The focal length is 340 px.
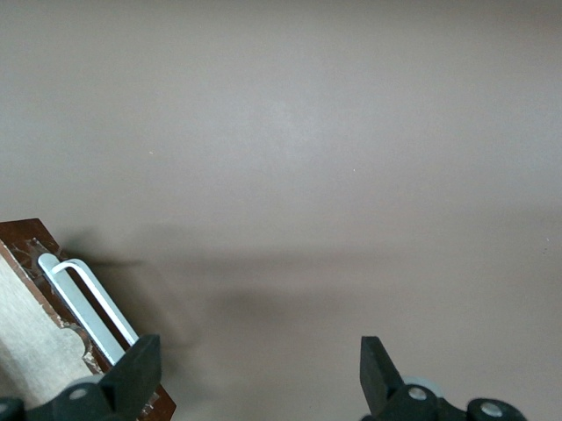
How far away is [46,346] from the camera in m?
0.381

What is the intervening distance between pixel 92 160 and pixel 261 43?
0.330 metres

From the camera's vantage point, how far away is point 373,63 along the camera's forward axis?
0.532m

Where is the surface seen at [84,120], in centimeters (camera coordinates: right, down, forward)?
(-32.0, -15.2, 54.5)

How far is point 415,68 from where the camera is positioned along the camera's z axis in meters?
0.533

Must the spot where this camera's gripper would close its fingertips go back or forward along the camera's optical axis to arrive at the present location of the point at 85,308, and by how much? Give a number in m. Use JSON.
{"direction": "forward", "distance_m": 0.220}

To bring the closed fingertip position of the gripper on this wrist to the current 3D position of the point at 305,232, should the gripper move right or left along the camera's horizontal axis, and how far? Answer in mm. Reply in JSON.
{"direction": "right", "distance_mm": 48}

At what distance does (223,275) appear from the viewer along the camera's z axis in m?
0.583

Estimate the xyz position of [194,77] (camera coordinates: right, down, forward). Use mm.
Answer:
(-140, -217, 535)

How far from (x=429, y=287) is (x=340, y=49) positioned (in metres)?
0.421

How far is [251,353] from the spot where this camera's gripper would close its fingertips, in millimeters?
484

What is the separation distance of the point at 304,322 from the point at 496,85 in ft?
1.639

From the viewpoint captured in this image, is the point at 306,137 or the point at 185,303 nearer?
the point at 306,137

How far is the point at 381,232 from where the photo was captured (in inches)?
22.51

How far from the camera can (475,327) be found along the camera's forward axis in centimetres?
59.7

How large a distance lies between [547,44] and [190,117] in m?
0.568

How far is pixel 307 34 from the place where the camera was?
0.526 m

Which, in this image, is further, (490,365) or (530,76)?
(490,365)

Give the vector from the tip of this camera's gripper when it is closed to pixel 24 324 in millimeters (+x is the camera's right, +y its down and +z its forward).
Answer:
(-276, 69, 213)

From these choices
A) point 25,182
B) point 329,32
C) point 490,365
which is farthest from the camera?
point 490,365

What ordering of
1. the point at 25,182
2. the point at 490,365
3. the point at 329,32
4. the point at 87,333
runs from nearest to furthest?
the point at 87,333, the point at 329,32, the point at 25,182, the point at 490,365

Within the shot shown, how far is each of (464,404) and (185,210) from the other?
60.8 cm

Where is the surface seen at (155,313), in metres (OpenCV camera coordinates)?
(-0.223, 0.172, 0.594)

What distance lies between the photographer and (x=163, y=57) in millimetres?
531

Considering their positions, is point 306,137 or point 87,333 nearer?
point 87,333

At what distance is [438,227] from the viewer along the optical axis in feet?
1.872

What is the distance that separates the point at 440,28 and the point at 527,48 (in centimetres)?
14.0
